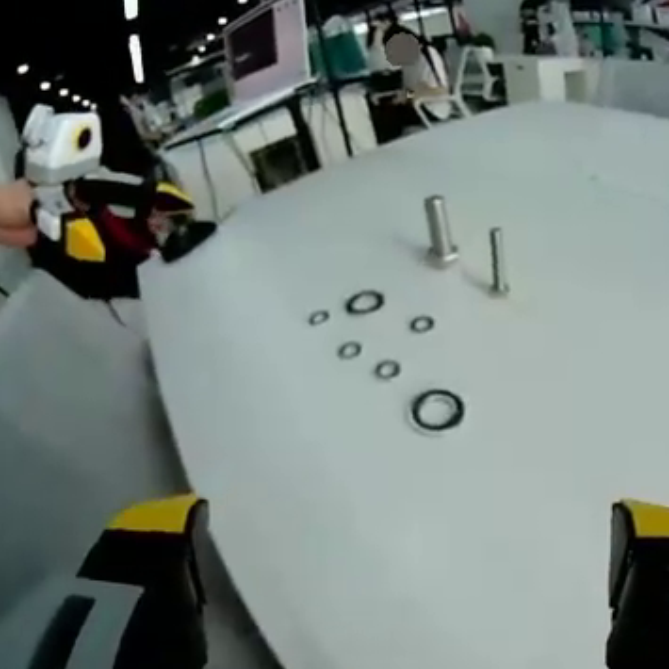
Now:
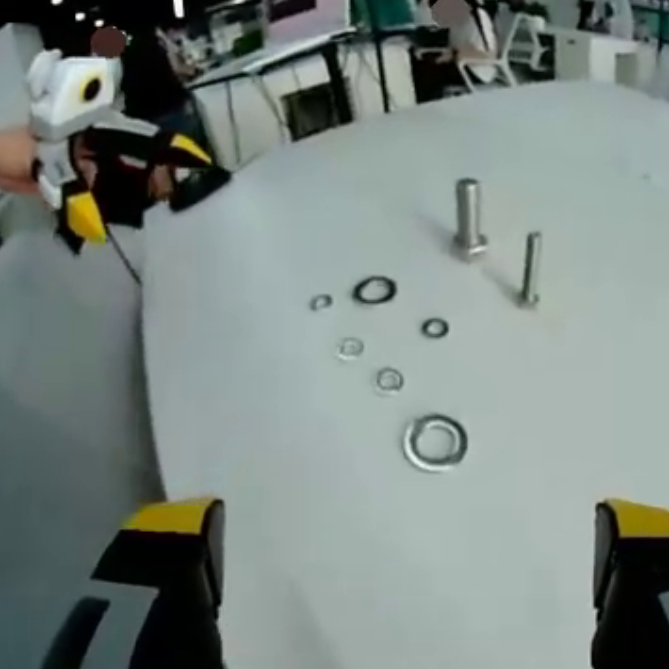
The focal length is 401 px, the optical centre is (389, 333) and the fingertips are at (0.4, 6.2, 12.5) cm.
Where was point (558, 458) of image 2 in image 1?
[546, 412]
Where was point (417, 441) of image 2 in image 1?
[419, 413]
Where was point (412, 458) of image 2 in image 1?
[416, 426]
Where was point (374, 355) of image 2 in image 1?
[371, 352]
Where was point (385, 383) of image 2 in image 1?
[384, 373]
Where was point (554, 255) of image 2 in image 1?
[519, 252]
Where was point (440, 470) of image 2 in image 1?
[441, 434]
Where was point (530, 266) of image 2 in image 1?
[497, 259]
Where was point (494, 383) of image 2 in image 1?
[480, 360]
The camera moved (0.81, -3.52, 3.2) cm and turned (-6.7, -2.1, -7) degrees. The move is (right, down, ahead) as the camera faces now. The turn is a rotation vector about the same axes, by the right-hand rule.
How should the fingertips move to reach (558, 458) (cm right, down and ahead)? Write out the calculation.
In image 1: (546, 412)
Lens distortion: too large to triangulate
Estimated depth ~ 19.0 cm
Right of the camera ~ 8.9 cm
Down from the camera ~ 6.6 cm
From the fingertips = (right, down, depth) - fingertips = (8.9, 6.6, 19.0) - (0.4, 6.2, 12.5) = (8.5, 0.4, 6.5) cm
Would the fingertips close on that exact spot? no
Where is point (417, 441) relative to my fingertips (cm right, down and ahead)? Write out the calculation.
In image 1: (419, 413)
Lens distortion: small
With the camera's turn undone = (419, 413) rotated by (6.7, 2.1, 7) degrees = (426, 369)
Parallax in y = 369 - 441 = -72 px
Pixels from centre = 369 - 333 = 36 px
Depth = (focal length * move down - pixels from centre * move ahead) / parallax = (401 * (-3.52) - 36 * 3.2) / (-72) = (-1411.52 - 115.2) / (-72) = -1526.72 / (-72) = 21.2 cm
Right of the camera ~ 1.5 cm
Down from the camera ~ 5.9 cm
From the fingertips = (right, down, depth) - fingertips = (1.5, 5.9, 21.2) - (0.4, 6.2, 12.5) = (1.1, -0.3, 8.7) cm
Would the fingertips close on that exact spot? no
